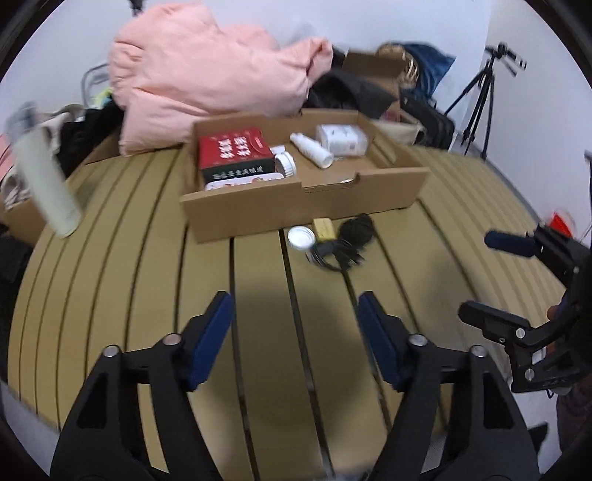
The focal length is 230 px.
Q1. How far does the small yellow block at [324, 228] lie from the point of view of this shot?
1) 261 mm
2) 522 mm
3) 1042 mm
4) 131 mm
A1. 1

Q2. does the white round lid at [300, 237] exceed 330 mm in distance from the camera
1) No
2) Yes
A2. 1

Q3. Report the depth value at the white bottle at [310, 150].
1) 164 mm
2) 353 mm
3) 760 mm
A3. 2

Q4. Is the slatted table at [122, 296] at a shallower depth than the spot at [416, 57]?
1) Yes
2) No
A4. 1

